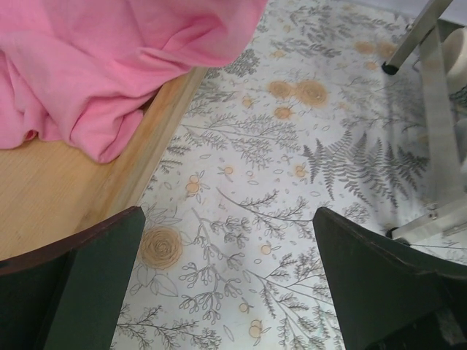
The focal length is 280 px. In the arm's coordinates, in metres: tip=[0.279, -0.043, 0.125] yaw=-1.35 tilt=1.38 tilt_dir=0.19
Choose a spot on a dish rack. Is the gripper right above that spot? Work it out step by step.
Dish rack: at (446, 216)
Spot straight below the gripper: (212, 263)
Gap right in the image ≈ 0.177 m
Gap up in the image ≈ 0.022 m
Image right, in the arm's axes = (cos(yaw), sin(yaw)) = (cos(-1.35), sin(-1.35)) = (0.219, -0.976)
Image up, in the arm's axes = (-sin(yaw), cos(yaw)) = (0.976, 0.219)
Move = gap right × image right + gap up × image up = 0.177 × (0.219, -0.976) + 0.022 × (0.976, 0.219) = (0.060, -0.168) m
New position = tip + move = (0.279, -0.043) + (0.060, -0.168) = (0.339, -0.211) m
Length of the move = √(0.060² + (-0.168)²) = 0.178 m
Lined up (within 0.02 m)? 0.178 ≥ 0.02, so no
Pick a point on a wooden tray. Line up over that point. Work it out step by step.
Wooden tray: at (57, 193)
Spot straight below the gripper: (212, 263)
Gap right in the image ≈ -0.143 m
Gap up in the image ≈ 0.056 m
Image right, in the arm's axes = (cos(yaw), sin(yaw)) = (cos(-1.35), sin(-1.35)) = (0.219, -0.976)
Image up, in the arm's axes = (-sin(yaw), cos(yaw)) = (0.976, 0.219)
Move = gap right × image right + gap up × image up = -0.143 × (0.219, -0.976) + 0.056 × (0.976, 0.219) = (0.023, 0.152) m
New position = tip + move = (0.279, -0.043) + (0.023, 0.152) = (0.302, 0.109) m
Length of the move = √(0.023² + 0.152²) = 0.154 m
Lined up already (within 0.02 m)? 0.154 ≥ 0.02, so no
